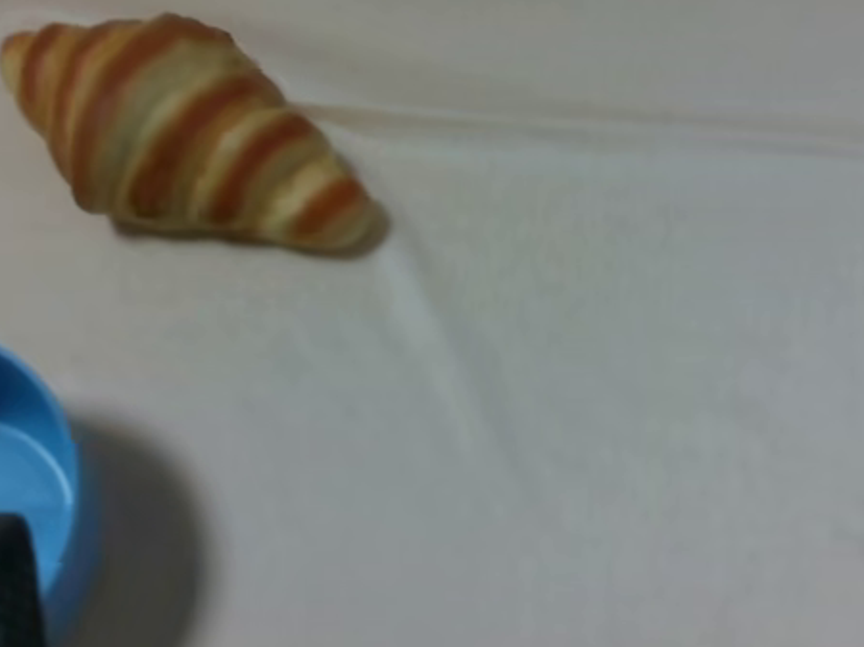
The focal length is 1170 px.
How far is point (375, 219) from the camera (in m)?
0.445
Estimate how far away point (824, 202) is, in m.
0.458
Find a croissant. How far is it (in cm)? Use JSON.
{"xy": [168, 131], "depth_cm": 40.5}
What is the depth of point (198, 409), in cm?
41.3
